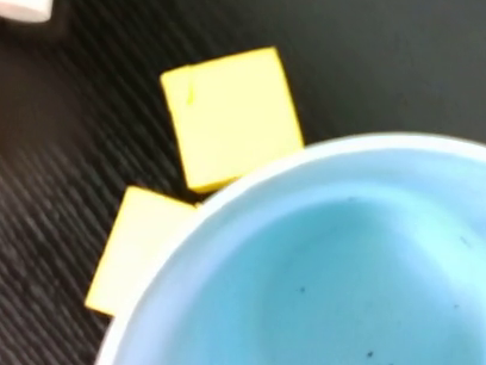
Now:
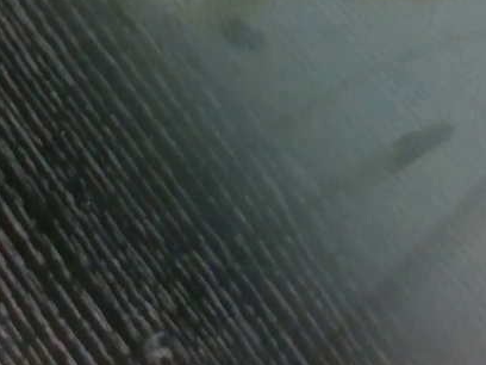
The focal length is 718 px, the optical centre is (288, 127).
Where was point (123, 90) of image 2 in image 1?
out of view
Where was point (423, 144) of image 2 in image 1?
out of view
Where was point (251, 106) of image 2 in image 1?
out of view
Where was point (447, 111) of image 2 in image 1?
out of view
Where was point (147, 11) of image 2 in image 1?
out of view
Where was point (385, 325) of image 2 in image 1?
out of view
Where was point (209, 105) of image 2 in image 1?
out of view
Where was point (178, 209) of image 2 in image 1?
out of view
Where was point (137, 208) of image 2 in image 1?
out of view
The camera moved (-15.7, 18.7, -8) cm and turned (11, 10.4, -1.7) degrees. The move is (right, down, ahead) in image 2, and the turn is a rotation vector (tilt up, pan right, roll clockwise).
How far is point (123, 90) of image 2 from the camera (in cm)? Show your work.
Same point in image 1: out of view, so can't triangulate
Estimated depth ≈ 24.4 cm
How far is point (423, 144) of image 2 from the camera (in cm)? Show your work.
Same point in image 1: out of view, so can't triangulate
Estimated depth ≈ 26.9 cm
